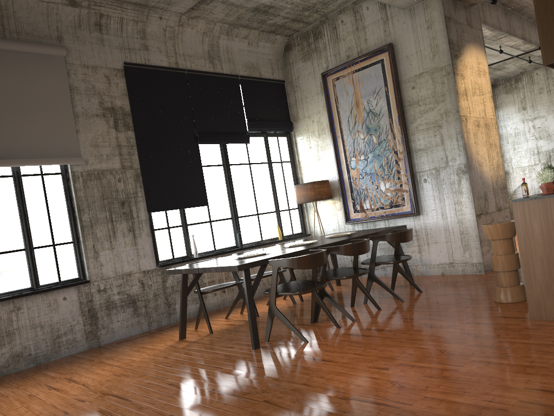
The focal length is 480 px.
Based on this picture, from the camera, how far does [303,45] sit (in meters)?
10.1

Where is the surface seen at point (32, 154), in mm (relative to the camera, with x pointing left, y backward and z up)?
(3437, -6747, 967)

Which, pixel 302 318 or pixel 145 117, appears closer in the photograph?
pixel 302 318

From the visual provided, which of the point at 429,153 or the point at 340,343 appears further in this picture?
the point at 429,153

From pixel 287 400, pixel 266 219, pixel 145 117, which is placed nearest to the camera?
pixel 287 400

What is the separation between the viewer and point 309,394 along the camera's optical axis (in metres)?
3.93

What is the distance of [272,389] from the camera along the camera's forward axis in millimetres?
4184

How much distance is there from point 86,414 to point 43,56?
522 cm

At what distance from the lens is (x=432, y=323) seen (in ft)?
17.9

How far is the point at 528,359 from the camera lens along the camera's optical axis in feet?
12.8

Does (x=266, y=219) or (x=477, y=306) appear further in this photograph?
(x=266, y=219)

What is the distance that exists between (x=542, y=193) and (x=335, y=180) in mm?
5101

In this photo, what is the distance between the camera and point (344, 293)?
8.19 metres

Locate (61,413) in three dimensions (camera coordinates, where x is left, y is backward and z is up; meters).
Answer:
(2.00, -4.46, -1.76)

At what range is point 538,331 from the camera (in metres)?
4.57

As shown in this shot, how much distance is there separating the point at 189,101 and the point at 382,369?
6265 millimetres

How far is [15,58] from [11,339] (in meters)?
3.87

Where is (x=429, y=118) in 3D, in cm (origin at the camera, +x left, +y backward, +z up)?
(-263, -829, 181)

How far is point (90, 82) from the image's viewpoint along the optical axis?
24.6 ft

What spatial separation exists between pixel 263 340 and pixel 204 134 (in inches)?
175

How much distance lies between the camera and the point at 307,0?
8.72 m

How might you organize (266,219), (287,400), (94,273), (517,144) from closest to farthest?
(287,400) → (94,273) → (266,219) → (517,144)

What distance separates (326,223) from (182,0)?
5.08 meters
